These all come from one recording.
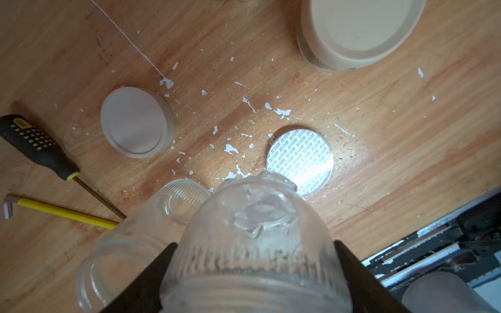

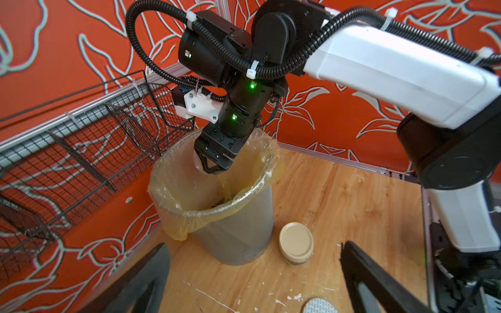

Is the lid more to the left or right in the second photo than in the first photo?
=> Right
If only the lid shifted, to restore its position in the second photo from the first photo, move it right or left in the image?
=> Right
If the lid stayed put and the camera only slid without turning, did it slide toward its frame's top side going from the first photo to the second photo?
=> Yes
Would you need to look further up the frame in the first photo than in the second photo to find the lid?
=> Yes
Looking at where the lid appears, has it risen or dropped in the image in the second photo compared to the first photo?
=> Dropped
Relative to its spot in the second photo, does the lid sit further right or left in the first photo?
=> Left
